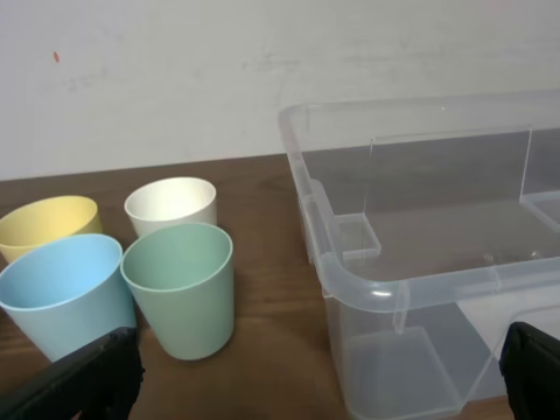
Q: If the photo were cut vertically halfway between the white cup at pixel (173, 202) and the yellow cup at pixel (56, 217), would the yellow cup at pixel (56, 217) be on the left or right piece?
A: left
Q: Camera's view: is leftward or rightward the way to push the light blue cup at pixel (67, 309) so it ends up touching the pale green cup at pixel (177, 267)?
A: rightward
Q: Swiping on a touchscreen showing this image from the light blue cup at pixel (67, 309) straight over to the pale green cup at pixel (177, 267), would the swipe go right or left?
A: right
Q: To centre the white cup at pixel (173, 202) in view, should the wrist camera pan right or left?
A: left
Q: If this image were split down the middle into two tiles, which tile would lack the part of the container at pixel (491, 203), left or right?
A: left
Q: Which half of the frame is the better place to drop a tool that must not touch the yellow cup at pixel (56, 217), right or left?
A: right
